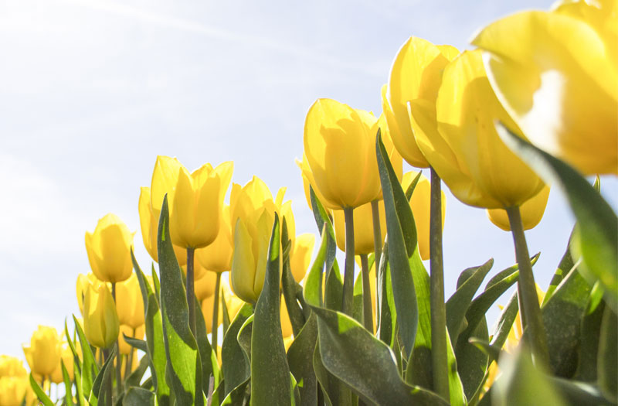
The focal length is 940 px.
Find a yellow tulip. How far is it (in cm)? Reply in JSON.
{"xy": [473, 139], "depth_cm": 44.2}
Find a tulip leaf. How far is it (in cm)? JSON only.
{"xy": [400, 248], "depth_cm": 49.3}
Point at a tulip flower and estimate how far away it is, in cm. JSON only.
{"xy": [412, 87], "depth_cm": 51.4}
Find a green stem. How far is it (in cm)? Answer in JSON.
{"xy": [436, 291], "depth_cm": 48.0}
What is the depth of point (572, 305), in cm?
46.7
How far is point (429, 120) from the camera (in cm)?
46.8
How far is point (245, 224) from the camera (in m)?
0.69
